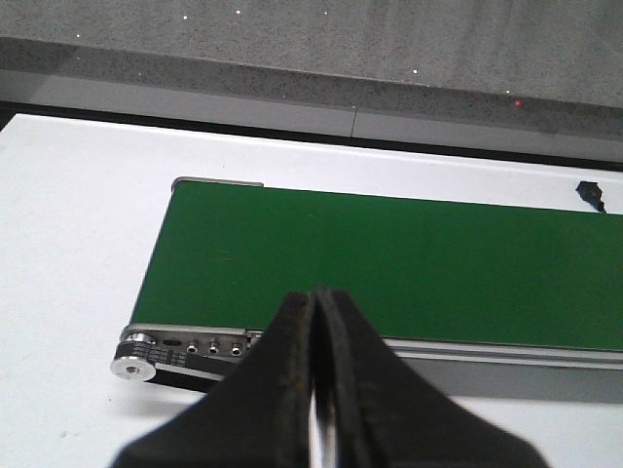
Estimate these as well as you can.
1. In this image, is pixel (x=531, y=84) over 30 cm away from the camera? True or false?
true
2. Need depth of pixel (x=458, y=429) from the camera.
6.3 cm
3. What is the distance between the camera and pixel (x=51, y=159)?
53.3 cm
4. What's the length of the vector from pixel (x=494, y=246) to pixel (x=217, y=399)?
37.5 cm
